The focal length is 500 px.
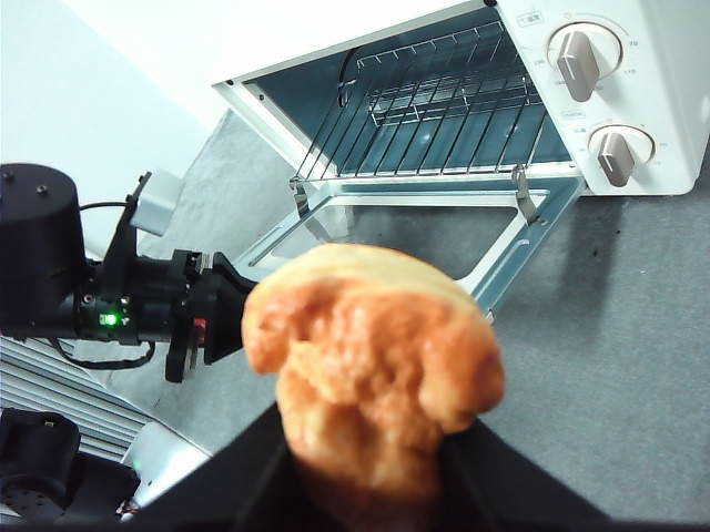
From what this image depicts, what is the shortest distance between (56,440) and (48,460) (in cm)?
2.0

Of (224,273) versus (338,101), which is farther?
(338,101)

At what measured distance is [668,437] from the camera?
0.925ft

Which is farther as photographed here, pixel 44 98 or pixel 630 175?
pixel 44 98

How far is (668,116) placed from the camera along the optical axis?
0.274 metres

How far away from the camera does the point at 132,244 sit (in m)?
0.341

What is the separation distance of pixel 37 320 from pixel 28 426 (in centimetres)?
18.7

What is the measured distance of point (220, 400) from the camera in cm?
53.2

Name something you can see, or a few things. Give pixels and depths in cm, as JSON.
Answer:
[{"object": "bread", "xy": [372, 367], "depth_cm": 7.8}, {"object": "grey table", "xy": [621, 367], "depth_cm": 31.5}]

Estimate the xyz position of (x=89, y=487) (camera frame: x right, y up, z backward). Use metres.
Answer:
(-0.264, -0.214, -0.482)

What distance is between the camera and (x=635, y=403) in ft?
0.986

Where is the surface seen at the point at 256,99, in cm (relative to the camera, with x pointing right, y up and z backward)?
(-9.7, 15.1, -45.6)

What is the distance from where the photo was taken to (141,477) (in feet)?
1.767

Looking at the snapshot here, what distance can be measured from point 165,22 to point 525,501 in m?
1.379

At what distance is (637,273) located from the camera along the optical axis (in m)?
0.340

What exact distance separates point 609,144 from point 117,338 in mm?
341

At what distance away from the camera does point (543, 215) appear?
366 millimetres

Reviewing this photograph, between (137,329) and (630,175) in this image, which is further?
(137,329)
